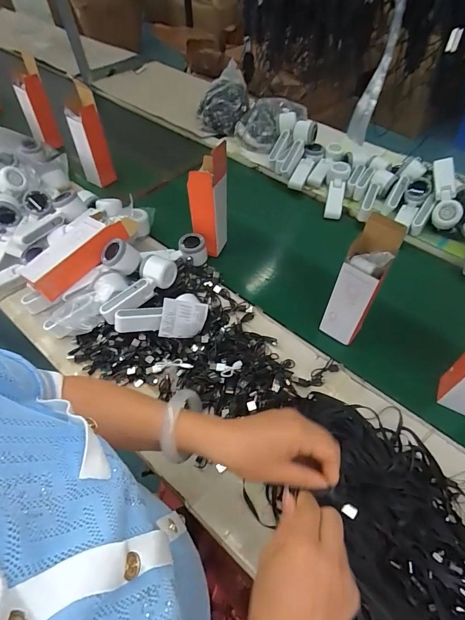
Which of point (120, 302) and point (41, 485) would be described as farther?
point (120, 302)

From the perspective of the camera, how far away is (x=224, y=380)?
23.34 inches

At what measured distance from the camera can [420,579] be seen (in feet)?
1.400

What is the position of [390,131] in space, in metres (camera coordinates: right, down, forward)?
(0.950, -1.070, 2.135)

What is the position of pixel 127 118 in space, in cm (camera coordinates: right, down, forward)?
(-36.3, -66.5, 125.0)

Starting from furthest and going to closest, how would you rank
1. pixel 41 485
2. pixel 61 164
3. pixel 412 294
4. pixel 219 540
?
pixel 61 164
pixel 412 294
pixel 219 540
pixel 41 485

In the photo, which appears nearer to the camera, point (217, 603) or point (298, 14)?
point (298, 14)

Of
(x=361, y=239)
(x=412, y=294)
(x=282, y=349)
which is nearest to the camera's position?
(x=361, y=239)

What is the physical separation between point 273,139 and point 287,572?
39.44 inches

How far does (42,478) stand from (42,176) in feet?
2.832

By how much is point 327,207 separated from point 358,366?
0.404 meters

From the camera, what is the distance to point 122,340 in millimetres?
654

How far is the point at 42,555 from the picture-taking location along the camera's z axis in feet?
0.685

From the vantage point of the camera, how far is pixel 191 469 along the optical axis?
21.05 inches

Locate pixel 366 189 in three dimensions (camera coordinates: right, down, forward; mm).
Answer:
(332, -298, 875)

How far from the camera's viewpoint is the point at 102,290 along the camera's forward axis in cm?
64.8

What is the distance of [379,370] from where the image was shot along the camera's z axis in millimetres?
698

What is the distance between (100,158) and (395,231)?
78.1cm

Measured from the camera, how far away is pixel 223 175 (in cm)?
69.8

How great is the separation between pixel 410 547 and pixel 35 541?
0.446 m

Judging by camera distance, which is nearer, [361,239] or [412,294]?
[361,239]

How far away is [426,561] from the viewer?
433 millimetres

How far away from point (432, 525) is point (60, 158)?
3.479 ft
